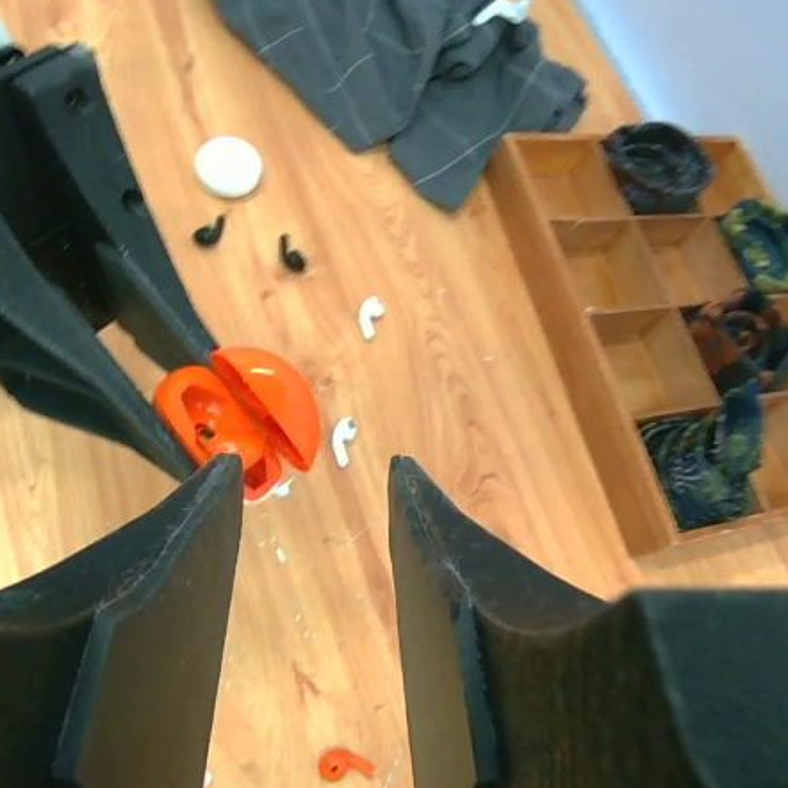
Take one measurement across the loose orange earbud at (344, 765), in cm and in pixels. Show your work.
Physical span ≈ 3.1 cm
Edge pixels: (320, 765), (373, 765)
Apparent span = 373 - 320 = 53 px
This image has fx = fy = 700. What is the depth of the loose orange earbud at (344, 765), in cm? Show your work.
Distance from the camera = focal length × physical span / apparent span = 700 × 3.1 / 53 = 40.9 cm
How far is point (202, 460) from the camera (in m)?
0.212
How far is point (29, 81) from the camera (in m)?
0.189
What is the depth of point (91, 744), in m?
0.062
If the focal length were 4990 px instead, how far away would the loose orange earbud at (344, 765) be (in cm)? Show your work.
Distance from the camera = focal length × physical span / apparent span = 4990 × 3.1 / 53 = 291.9 cm
